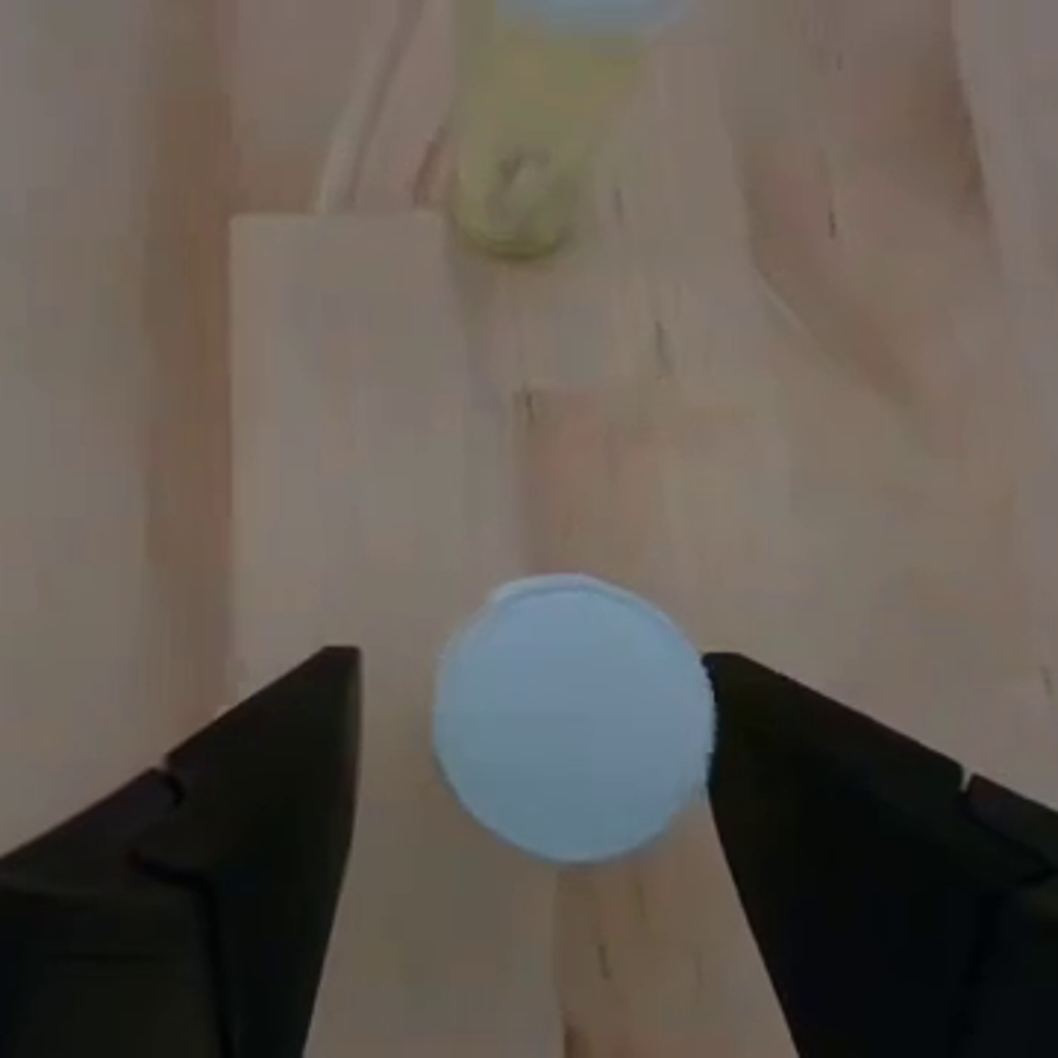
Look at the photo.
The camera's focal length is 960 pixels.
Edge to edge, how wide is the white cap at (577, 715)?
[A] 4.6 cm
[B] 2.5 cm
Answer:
B
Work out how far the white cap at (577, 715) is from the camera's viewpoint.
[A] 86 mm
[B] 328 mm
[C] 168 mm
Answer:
A
